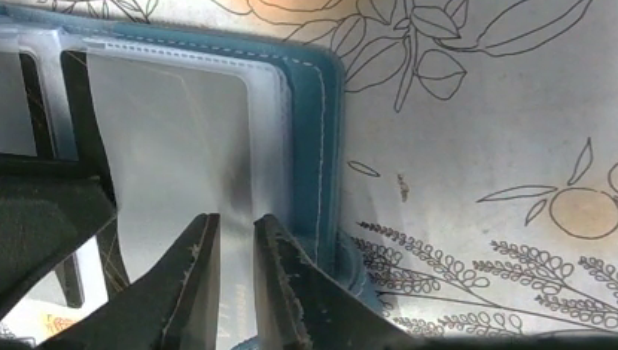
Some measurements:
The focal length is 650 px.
The camera sees the surface at (499, 163) at a depth of 5in.
The surface at (383, 255) is at a depth of 6in.
For the surface at (265, 194) versus the surface at (103, 234), closer to the camera is the surface at (265, 194).
The actual distance between the surface at (69, 8) and the surface at (499, 163) is close to 4in.
The surface at (241, 115) lies at roughly 6in from the camera.
